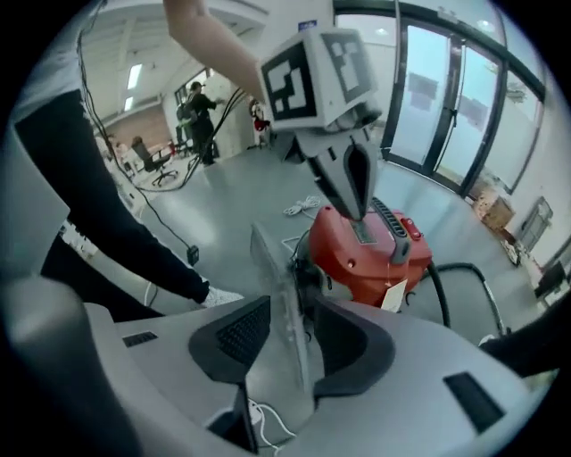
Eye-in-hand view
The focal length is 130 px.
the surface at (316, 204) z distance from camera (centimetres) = 95.4
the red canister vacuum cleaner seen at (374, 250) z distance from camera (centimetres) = 19.6
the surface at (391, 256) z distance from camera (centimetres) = 18.2
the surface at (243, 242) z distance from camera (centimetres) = 73.7
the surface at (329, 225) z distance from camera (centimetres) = 22.5
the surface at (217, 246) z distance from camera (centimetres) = 71.7
